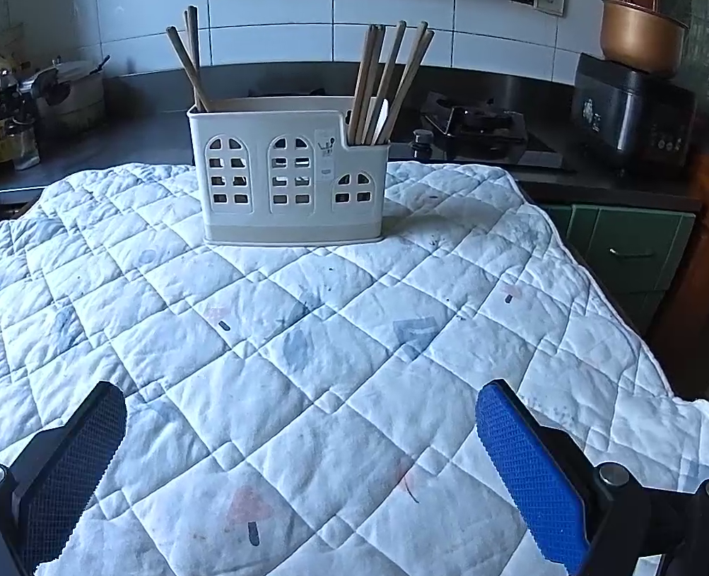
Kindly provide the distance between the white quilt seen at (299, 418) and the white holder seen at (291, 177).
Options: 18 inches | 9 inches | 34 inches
9 inches
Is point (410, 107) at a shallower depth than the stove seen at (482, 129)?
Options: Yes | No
No
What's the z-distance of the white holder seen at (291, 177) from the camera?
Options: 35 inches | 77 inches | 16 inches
16 inches
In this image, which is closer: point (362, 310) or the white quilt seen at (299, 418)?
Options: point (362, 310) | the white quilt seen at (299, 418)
the white quilt seen at (299, 418)
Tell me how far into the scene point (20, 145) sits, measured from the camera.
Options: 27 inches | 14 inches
27 inches
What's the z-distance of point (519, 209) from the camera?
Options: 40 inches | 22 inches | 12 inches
22 inches
